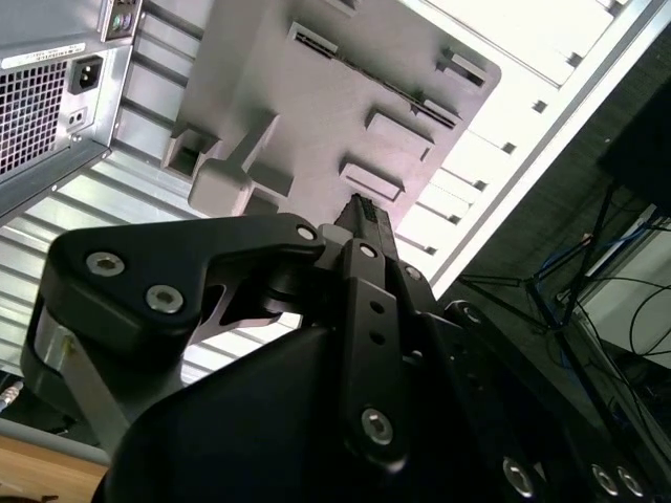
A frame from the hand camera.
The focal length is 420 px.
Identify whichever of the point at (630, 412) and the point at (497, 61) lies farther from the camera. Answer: That would be the point at (630, 412).
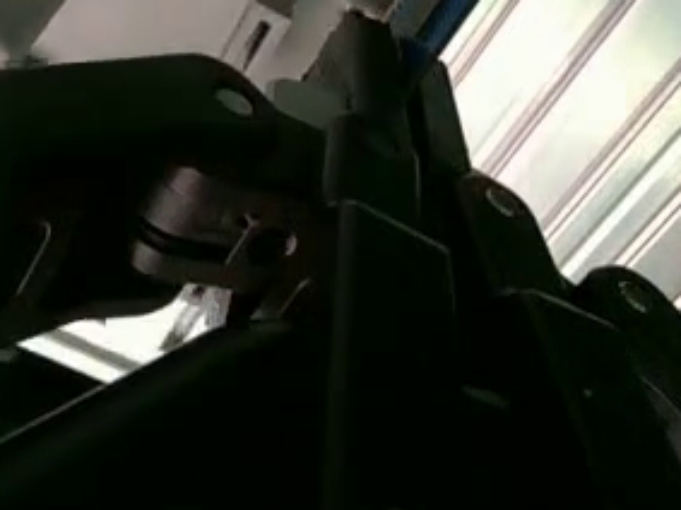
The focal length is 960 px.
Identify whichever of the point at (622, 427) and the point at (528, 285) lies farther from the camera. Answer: That would be the point at (528, 285).
